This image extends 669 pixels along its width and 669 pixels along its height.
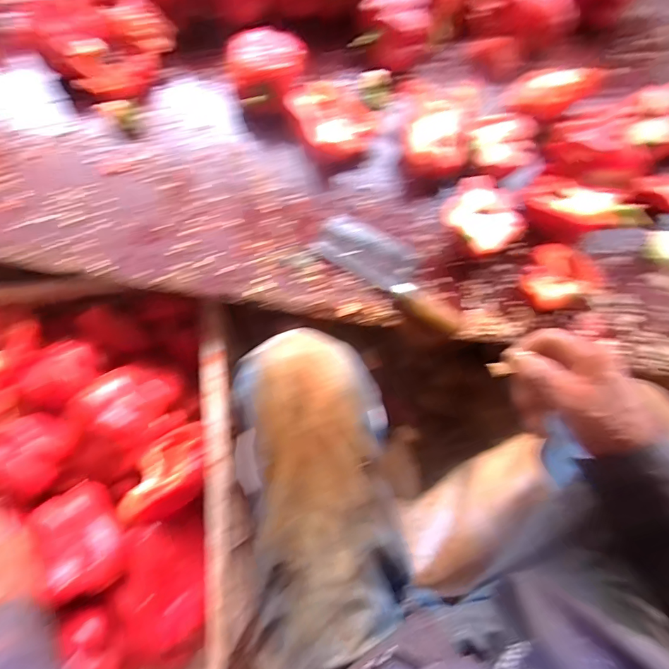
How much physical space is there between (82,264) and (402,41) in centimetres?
54.8

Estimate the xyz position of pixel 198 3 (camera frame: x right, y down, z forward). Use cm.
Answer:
(-20.1, -49.0, 62.9)

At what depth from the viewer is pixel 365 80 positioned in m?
0.620

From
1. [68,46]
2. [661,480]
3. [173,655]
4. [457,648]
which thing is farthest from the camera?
[68,46]

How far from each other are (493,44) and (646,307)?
0.444m

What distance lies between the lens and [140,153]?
618mm

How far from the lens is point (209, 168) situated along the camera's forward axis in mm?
611

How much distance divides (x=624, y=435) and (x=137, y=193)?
2.045ft

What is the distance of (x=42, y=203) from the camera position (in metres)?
0.574

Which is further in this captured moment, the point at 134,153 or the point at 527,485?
the point at 134,153

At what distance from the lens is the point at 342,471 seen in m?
0.360

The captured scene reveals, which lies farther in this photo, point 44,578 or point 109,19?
point 109,19

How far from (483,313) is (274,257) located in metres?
0.279

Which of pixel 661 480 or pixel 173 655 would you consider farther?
pixel 173 655

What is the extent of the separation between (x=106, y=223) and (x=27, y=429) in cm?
28.4

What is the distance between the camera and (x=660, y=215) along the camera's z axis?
1.936 feet

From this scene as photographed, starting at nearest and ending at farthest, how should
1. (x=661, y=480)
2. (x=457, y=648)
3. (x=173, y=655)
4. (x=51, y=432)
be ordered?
(x=661, y=480) → (x=457, y=648) → (x=173, y=655) → (x=51, y=432)

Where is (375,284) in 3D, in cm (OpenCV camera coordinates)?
(5.1, -6.4, 53.9)

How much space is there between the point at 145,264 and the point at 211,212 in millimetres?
112

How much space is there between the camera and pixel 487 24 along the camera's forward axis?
685mm

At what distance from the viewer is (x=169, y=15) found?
2.058ft

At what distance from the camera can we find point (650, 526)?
1.117 feet

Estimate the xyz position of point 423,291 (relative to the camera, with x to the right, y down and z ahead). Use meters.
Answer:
(0.110, -0.053, 0.528)
